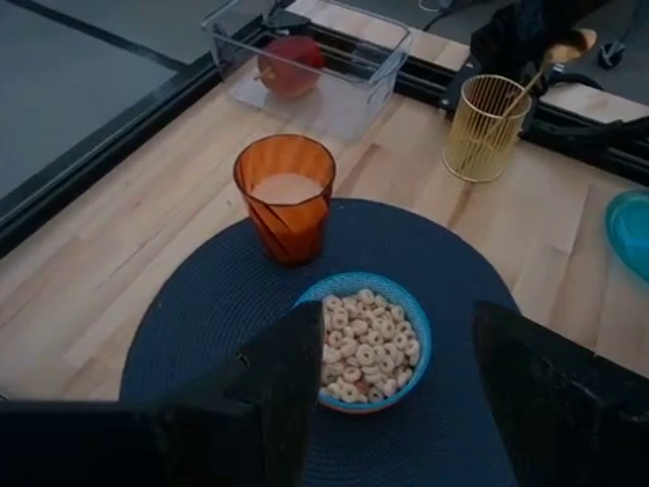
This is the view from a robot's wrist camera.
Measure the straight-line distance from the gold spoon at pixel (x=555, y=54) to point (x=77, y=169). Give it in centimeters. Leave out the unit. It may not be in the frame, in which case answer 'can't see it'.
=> 56.6
